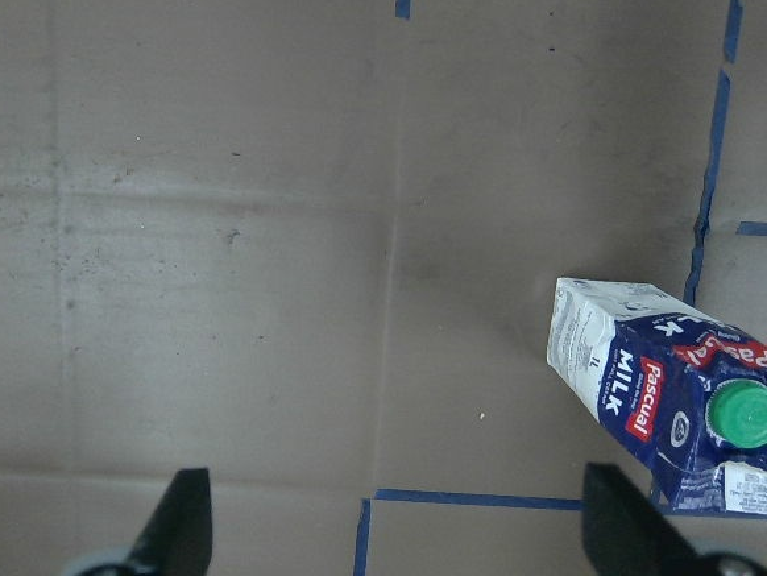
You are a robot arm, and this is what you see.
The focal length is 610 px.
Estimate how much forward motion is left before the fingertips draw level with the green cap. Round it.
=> I'd say 12 cm.
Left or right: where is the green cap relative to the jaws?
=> From what I can see, right.
